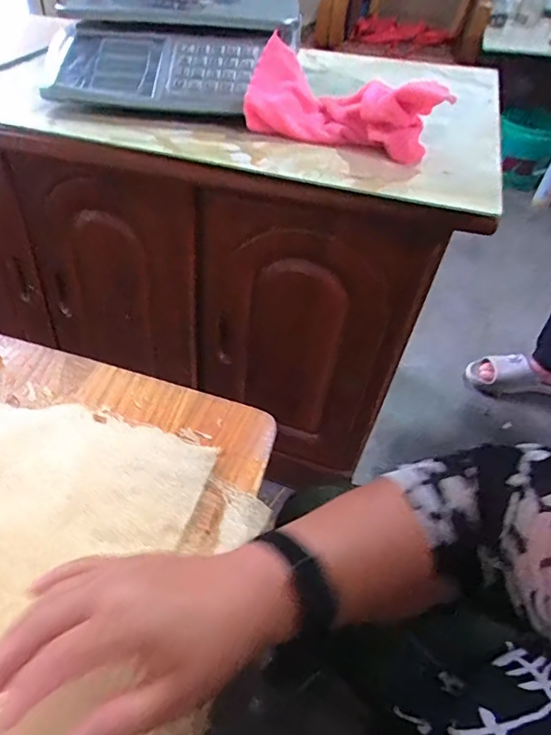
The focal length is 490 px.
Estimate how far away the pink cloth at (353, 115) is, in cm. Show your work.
Endpoints: (250, 78), (422, 130)
True span: about 22.3 cm
Span in pixels = sqrt((422 - 250)^2 + (130 - 78)^2) = 180 px
Distance = focal length * true span / span in pixels = 490 * 22.3 / 180 = 60.7 cm
